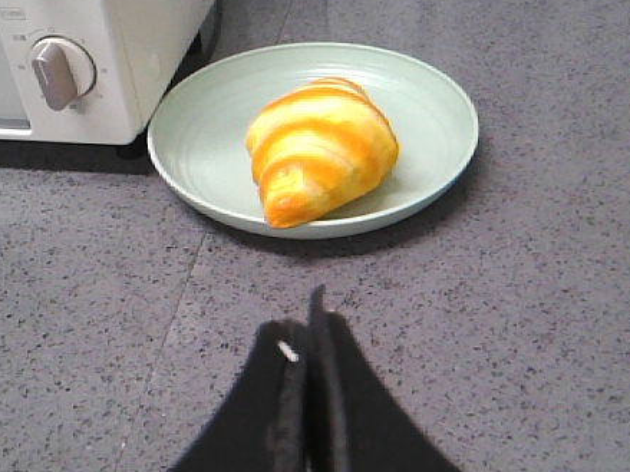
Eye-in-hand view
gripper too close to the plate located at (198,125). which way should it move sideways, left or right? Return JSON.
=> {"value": "right"}
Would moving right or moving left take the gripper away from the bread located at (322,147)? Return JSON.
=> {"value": "left"}
